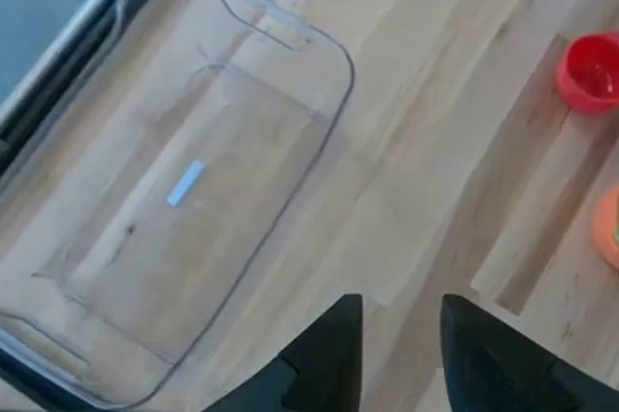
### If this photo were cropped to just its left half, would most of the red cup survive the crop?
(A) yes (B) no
(B)

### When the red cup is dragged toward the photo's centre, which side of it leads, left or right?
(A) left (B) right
(A)

